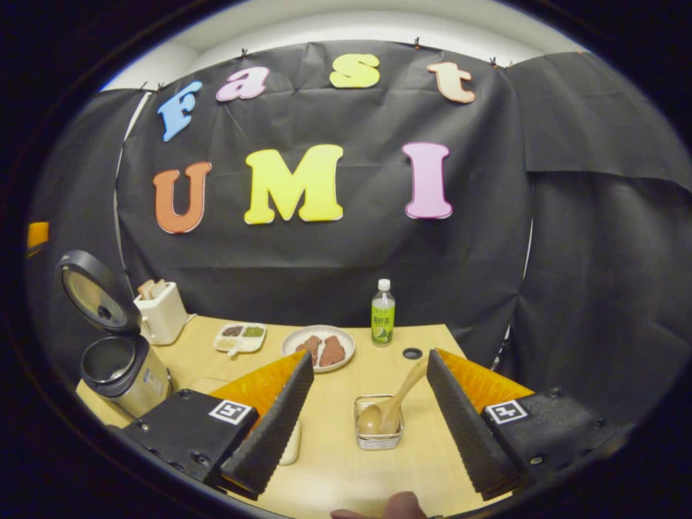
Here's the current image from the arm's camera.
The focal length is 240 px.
How far back from the lens is the surface at column 435, row 290?
a: 10.4 inches b: 57.4 inches c: 32.5 inches d: 18.4 inches
c
How far back from the lens is the surface at column 550, row 207?
a: 24.3 inches b: 12.7 inches
a
How far back from the lens is the surface at column 548, row 325?
a: 80.7 inches b: 23.5 inches c: 12.7 inches d: 43.5 inches
b
